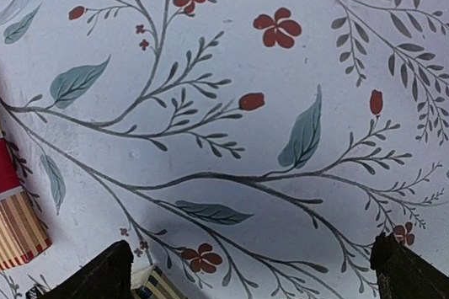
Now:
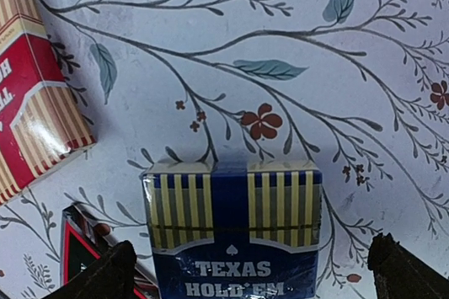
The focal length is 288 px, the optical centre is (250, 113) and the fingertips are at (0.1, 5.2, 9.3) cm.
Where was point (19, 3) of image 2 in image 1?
out of view
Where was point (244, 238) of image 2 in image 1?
out of view
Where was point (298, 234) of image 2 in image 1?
out of view
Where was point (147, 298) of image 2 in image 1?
out of view
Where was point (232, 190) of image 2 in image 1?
out of view
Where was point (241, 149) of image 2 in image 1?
[181, 277]
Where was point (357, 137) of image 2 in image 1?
[299, 278]
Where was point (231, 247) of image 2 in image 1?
out of view
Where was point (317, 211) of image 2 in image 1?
out of view
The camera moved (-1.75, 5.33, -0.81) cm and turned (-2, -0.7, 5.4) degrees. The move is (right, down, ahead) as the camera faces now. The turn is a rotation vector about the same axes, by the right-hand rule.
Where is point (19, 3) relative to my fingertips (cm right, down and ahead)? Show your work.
In image 1: out of view, so can't triangulate
Estimated depth ≈ 9.3 cm
Right of the camera ≈ -10.3 cm
Down from the camera ≈ -4.9 cm
From the fingertips = (right, down, depth) - fingertips = (-10.3, -4.9, 9.3) - (0.1, 5.2, 9.3) = (-10.4, -10.1, 0.0) cm
Would closing now pinch that exact spot? no
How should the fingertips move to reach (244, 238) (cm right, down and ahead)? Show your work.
In image 1: out of view, so can't triangulate
Estimated depth ≈ 9.7 cm
Right of the camera ≈ -0.2 cm
Down from the camera ≈ 4.5 cm
From the fingertips = (right, down, depth) - fingertips = (-0.2, 4.5, 9.7) - (0.1, 5.2, 9.3) = (-0.3, -0.7, 0.4) cm
Would closing now pinch that exact spot? maybe
